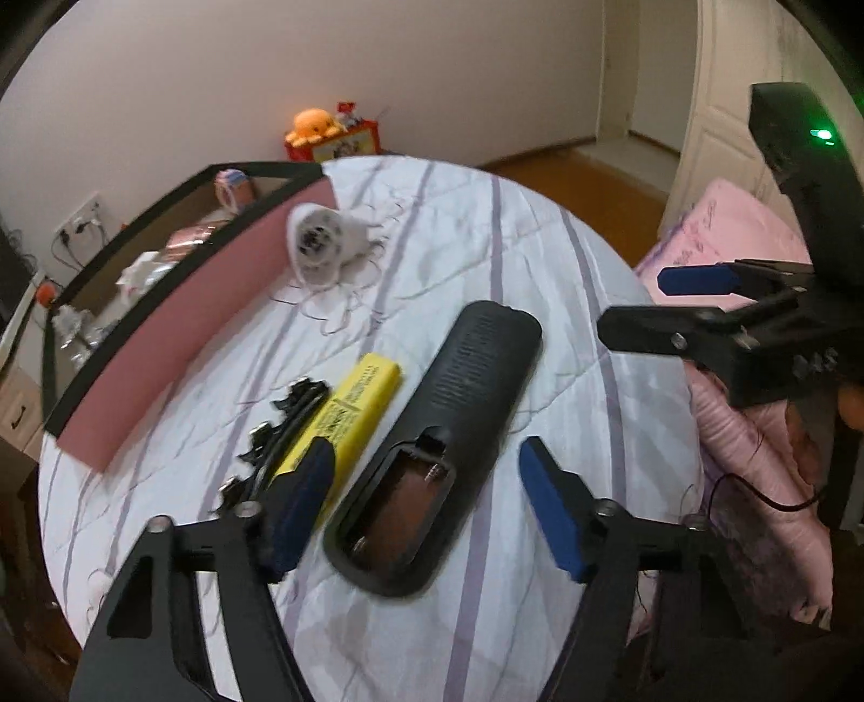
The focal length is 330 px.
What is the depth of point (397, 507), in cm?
11.6
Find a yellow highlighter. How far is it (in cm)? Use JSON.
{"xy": [345, 416], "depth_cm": 13.9}
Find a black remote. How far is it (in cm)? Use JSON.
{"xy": [459, 421], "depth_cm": 13.1}
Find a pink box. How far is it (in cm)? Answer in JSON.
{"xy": [162, 346], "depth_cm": 16.1}
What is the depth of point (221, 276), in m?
0.183
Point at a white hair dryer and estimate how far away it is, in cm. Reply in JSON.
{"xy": [319, 249], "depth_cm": 20.4}
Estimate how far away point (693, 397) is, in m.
0.135
